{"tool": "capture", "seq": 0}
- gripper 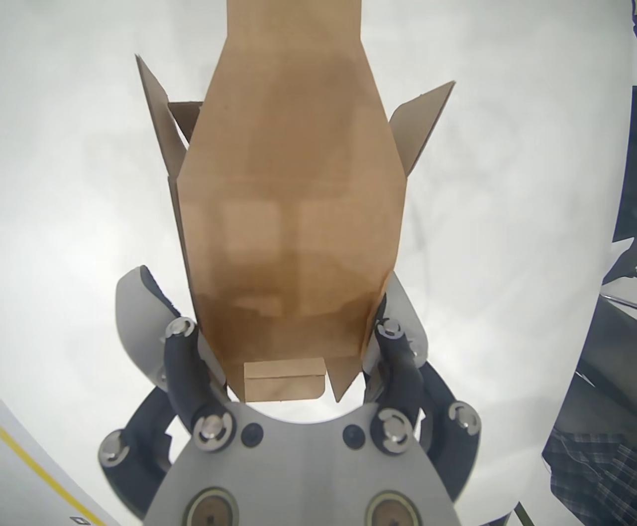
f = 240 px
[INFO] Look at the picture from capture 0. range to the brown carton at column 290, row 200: 3.0 inches
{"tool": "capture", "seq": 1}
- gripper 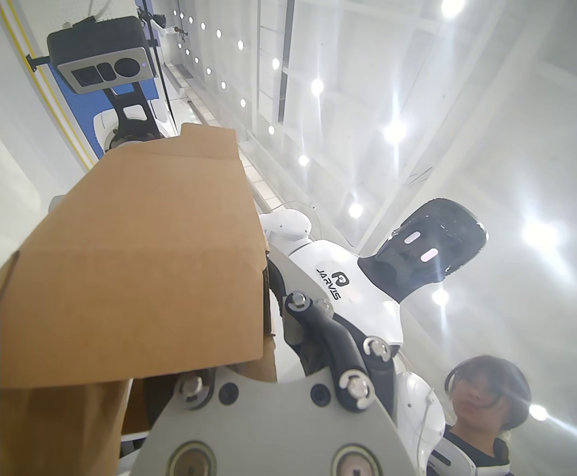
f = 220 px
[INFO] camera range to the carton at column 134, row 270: 2.7 inches
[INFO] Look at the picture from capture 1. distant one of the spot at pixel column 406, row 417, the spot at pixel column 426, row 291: the spot at pixel column 426, row 291
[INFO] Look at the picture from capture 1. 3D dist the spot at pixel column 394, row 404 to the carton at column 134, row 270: 3.6 inches
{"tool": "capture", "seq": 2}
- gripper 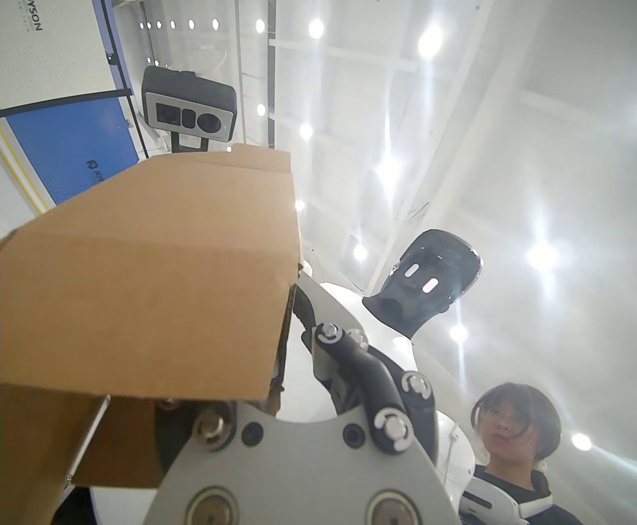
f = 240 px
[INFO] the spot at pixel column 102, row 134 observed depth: 83.9 inches
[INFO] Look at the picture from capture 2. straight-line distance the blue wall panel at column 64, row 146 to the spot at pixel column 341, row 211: 172.3 inches
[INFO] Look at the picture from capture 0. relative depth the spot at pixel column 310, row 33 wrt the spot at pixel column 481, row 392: -6.9 inches
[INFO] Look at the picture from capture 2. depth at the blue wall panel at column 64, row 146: 79.2 inches
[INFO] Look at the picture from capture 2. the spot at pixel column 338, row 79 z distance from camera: 163.5 inches
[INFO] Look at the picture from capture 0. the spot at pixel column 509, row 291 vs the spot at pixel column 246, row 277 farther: the spot at pixel column 509, row 291
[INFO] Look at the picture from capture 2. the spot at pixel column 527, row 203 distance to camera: 135.2 inches
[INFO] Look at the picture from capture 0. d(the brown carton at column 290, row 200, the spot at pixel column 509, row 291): 8.7 inches
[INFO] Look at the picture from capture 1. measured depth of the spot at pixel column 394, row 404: 2.4 inches
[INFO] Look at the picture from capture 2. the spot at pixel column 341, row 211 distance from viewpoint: 204.3 inches
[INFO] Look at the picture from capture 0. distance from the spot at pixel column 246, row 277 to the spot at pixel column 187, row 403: 1.6 inches
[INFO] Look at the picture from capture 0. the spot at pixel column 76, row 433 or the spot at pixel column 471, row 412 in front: the spot at pixel column 471, row 412
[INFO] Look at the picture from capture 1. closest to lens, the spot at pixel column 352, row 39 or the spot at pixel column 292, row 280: the spot at pixel column 292, row 280
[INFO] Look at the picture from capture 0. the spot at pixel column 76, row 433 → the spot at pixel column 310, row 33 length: 13.6 inches
